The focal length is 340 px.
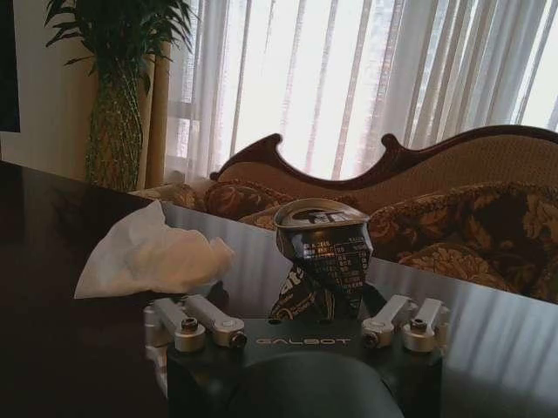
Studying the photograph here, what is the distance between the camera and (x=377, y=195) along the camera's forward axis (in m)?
1.545

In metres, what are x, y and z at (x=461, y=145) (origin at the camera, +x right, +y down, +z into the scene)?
(0.780, -0.273, 1.415)

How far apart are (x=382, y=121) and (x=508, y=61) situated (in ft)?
2.326

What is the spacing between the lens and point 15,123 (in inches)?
76.69

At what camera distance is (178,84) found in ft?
8.377

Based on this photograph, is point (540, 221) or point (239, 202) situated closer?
point (540, 221)

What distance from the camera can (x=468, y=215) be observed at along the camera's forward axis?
122.1cm

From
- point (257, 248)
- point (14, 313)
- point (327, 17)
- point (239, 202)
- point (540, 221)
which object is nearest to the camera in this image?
point (14, 313)

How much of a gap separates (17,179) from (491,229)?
52.70 inches

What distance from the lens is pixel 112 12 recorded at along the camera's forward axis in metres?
1.677

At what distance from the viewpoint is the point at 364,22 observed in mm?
2017

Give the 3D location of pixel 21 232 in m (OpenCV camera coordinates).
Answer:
(-0.261, 0.023, 0.349)

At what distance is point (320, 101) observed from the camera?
7.171 ft

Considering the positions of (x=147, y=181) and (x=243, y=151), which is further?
(x=147, y=181)

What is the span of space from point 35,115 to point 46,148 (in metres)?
0.232

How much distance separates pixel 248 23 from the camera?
226.4 cm

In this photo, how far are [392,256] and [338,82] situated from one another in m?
1.304
